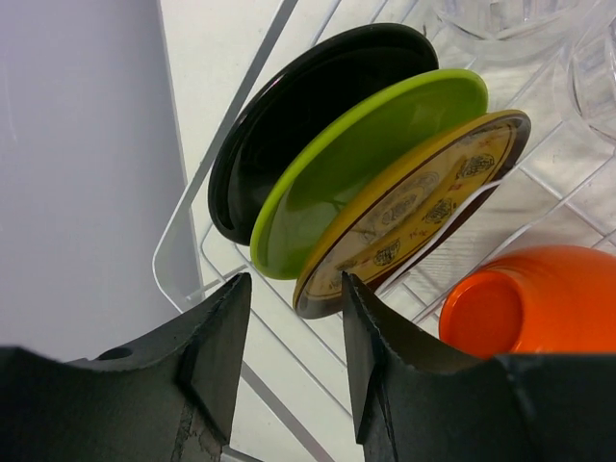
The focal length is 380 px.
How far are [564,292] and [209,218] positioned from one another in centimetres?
30.9

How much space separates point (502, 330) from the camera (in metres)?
0.16

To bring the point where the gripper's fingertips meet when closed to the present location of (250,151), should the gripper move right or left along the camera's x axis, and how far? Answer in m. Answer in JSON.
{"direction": "left", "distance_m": 0.021}

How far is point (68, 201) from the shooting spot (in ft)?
1.04

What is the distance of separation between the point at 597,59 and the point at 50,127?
36.8 centimetres

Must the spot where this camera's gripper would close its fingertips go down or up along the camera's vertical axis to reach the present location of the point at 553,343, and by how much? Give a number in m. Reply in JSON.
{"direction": "down", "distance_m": 0.019}

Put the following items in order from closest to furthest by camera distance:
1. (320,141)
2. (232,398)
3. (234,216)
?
(232,398) < (320,141) < (234,216)

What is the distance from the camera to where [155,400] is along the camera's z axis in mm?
53

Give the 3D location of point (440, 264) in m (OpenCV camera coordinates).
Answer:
(0.093, 0.022, 0.276)

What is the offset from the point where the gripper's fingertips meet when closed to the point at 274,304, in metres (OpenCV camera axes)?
(-0.030, 0.044, 0.215)

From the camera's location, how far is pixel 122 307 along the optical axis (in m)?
0.37

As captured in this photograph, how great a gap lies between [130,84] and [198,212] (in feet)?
0.45

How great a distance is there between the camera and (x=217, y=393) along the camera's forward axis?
0.09 meters

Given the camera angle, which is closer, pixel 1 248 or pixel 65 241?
pixel 1 248

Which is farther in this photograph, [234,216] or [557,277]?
[234,216]

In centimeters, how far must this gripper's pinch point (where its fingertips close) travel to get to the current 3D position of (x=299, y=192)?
4.9

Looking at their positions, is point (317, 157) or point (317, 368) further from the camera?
point (317, 368)

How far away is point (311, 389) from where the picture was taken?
1.218 feet

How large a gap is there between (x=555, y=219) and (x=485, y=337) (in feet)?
0.38

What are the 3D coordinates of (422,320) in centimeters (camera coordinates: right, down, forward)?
(8.3, 6.7, 29.0)

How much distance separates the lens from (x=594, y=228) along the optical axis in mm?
225

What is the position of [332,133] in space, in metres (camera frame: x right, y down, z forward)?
(0.007, -0.040, 0.147)

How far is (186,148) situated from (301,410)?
0.29 m

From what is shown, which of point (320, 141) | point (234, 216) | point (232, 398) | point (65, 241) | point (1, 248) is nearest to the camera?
point (232, 398)

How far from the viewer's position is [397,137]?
0.17m

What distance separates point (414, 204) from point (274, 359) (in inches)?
9.67

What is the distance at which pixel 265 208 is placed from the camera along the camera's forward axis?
16.3 centimetres
